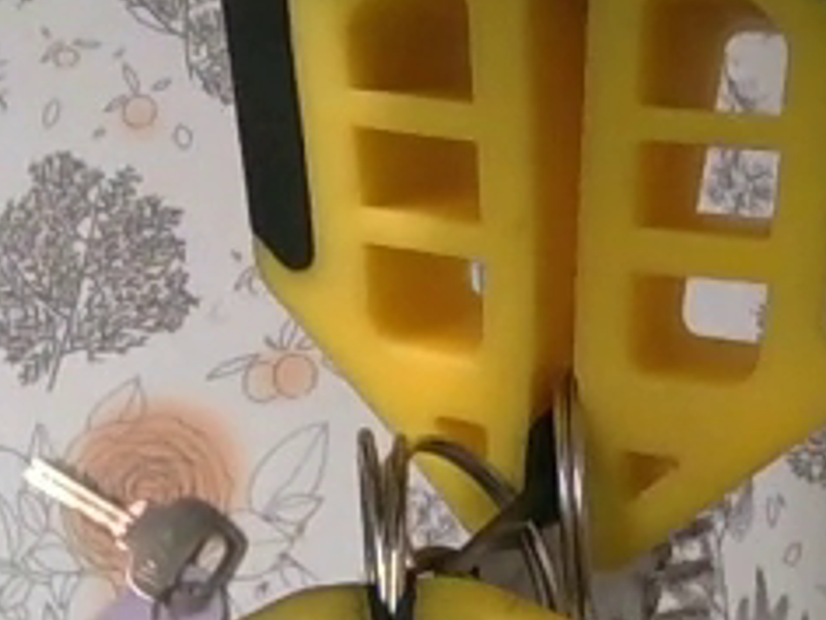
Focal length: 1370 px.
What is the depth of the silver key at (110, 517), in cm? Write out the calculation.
True size ≈ 5.3 cm
Endpoints: (26, 475), (229, 577)
Size in the image = √((229 − 26)² + (577 − 475)²) = 227 px
Distance = focal length × true size ÷ size in the image = 1370 × 5.3 ÷ 227 = 32.0 cm
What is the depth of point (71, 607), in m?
0.30
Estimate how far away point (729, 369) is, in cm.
11.4
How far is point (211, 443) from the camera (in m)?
0.32
